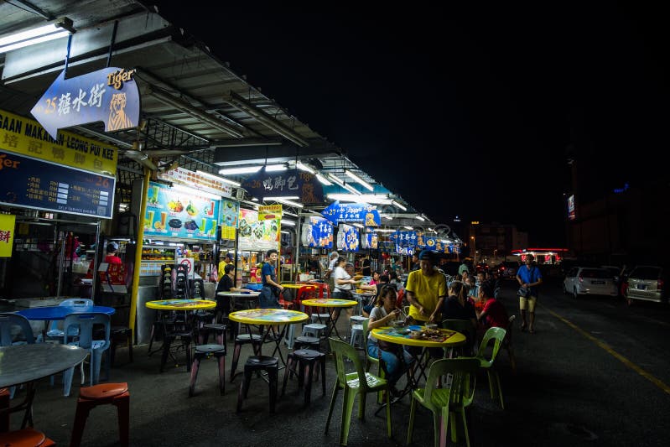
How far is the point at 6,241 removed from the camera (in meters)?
6.11

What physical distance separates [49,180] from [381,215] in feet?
54.4

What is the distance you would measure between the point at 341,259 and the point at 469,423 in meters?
7.27

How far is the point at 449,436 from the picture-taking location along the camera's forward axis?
3929mm

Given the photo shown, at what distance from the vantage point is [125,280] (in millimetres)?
8058

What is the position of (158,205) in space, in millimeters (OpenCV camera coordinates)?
(-4398, -437, 8716)

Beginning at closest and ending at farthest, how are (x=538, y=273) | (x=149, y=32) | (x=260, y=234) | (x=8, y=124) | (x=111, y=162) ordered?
1. (x=149, y=32)
2. (x=8, y=124)
3. (x=111, y=162)
4. (x=538, y=273)
5. (x=260, y=234)

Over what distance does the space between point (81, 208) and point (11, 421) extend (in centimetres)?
412

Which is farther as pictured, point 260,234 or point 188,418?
point 260,234

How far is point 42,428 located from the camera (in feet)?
13.0

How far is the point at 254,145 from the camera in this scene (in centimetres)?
960

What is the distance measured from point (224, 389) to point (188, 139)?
766 cm

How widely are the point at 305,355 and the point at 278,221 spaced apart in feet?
31.7

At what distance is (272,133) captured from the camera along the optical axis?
9130 mm

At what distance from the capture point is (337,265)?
35.5 ft

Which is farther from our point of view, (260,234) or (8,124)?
(260,234)

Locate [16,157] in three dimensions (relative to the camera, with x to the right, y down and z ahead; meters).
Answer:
(-5.54, -1.15, 6.10)

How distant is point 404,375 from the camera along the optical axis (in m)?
6.07

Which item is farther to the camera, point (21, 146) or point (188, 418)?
point (21, 146)

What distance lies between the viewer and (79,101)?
4658 millimetres

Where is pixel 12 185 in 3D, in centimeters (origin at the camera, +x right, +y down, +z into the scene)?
(-554, -65, 604)

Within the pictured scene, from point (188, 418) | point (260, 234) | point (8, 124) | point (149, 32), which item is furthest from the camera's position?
point (260, 234)

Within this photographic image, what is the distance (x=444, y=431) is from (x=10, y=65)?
349 inches
